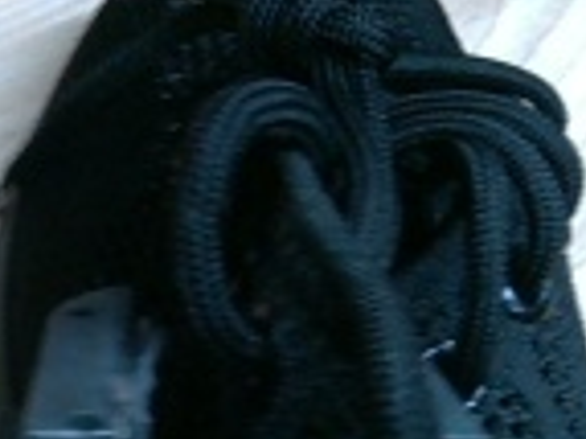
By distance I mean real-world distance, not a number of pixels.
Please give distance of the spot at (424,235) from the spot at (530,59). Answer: 16 cm
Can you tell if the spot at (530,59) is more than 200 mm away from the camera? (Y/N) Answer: Y.
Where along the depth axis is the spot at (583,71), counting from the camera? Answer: I'd say 28 cm.
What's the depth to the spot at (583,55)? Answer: I'd say 28 cm.
